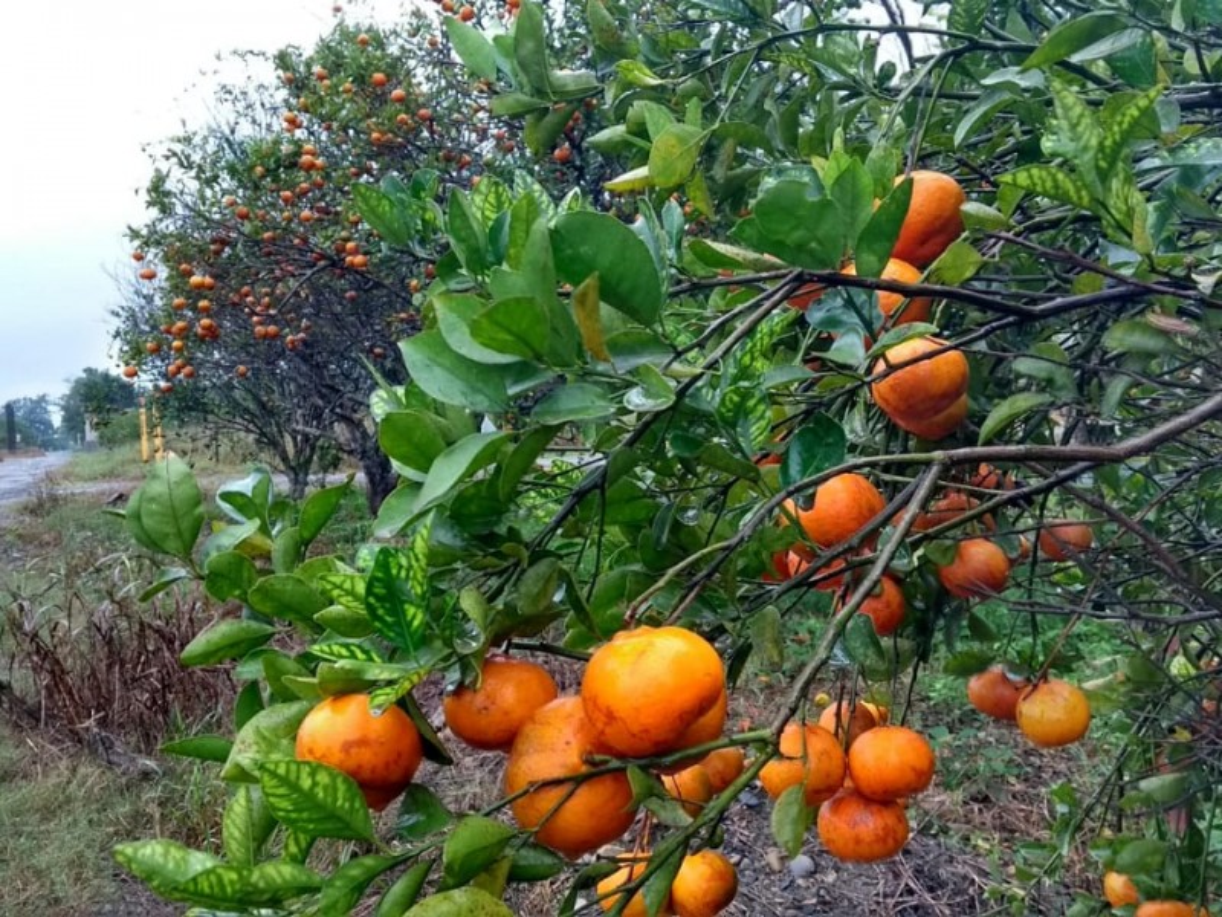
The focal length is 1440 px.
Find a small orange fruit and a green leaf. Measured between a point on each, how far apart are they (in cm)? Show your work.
Small orange fruit: at (561, 800), depth ≈ 67.8 cm
Green leaf: at (315, 800), depth ≈ 62.5 cm
Gap in the image plane ≈ 10.6 cm
Depth gap = 67.8 − 62.5 = 5.3 cm
Straight-line distance = √(gap in the image plane² + depth gap²) = √(10.6² + 5.3²) = 11.9 cm
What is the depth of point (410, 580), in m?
0.66
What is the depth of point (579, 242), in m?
0.68
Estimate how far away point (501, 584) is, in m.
0.73
